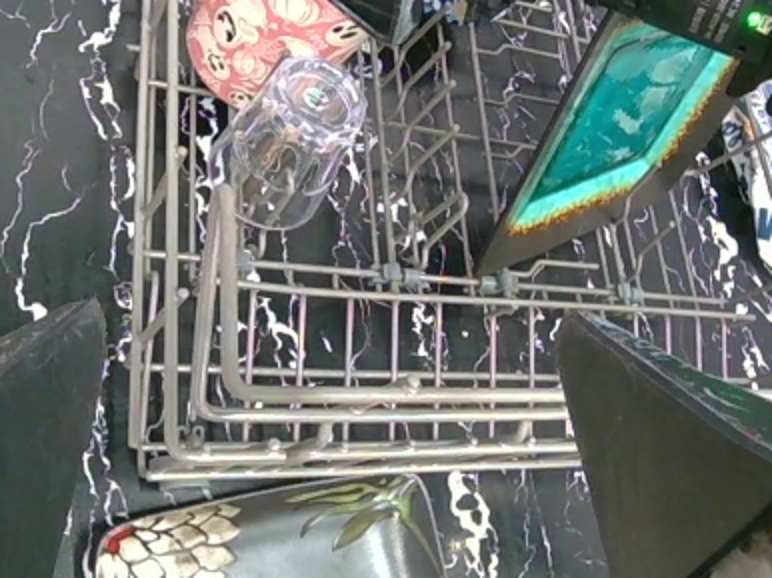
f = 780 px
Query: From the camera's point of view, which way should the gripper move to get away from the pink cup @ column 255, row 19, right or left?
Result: right
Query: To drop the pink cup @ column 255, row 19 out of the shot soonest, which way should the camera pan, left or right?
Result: right
